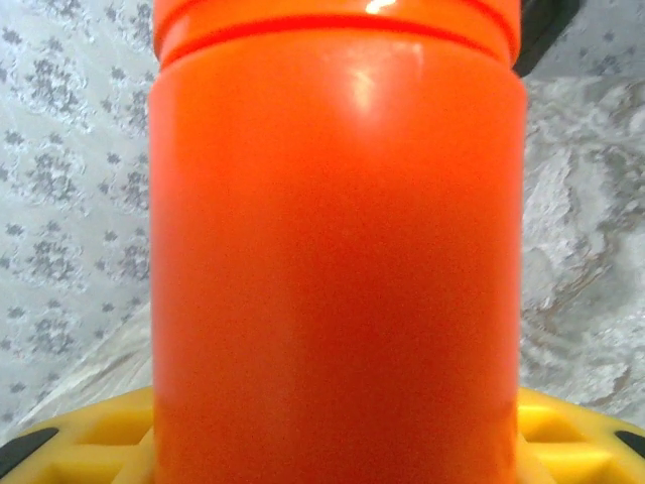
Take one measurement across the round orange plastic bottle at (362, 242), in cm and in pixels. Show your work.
Physical size ≈ 5.0 cm
Edge pixels: (152, 242), (519, 242)
Size in pixels = 519 − 152 = 367 px
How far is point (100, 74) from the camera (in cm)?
39.8
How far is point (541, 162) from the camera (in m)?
0.40
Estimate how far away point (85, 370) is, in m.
0.42
